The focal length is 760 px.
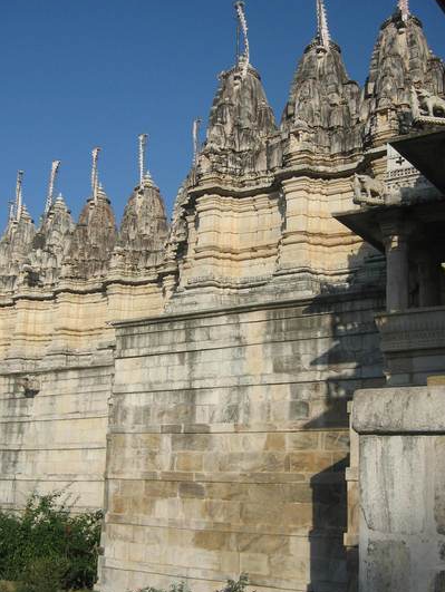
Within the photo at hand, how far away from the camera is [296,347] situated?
13.7m

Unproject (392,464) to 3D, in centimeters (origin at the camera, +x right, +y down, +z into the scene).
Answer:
(64, 64, 290)

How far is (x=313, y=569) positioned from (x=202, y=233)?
16.5 m

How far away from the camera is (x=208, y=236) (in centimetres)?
2722

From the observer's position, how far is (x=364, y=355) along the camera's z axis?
12889 mm

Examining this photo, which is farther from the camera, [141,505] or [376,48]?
[376,48]

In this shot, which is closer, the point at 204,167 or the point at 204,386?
the point at 204,386

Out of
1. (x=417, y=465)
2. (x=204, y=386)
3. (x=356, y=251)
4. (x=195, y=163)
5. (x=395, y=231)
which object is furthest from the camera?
(x=195, y=163)

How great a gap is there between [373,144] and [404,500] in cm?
2219

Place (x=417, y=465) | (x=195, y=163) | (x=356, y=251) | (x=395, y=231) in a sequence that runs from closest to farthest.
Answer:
(x=417, y=465) → (x=395, y=231) → (x=356, y=251) → (x=195, y=163)

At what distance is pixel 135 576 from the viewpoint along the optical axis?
14.9m

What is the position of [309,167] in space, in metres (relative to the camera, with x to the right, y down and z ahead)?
(2.94, -4.34, 25.70)

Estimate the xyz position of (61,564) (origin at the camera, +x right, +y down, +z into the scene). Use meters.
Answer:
(-3.70, 6.19, 17.45)

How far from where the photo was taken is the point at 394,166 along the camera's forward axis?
41.1ft

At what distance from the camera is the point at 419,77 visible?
25.2 metres

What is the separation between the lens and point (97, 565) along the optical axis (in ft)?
53.7

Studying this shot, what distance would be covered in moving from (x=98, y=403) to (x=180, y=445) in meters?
10.3

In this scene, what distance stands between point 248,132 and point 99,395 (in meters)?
11.4

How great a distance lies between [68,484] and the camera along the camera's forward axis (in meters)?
24.6

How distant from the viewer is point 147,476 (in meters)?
15.2

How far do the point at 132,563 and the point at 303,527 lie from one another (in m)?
4.07

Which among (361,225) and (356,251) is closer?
(361,225)

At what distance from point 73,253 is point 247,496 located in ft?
93.2
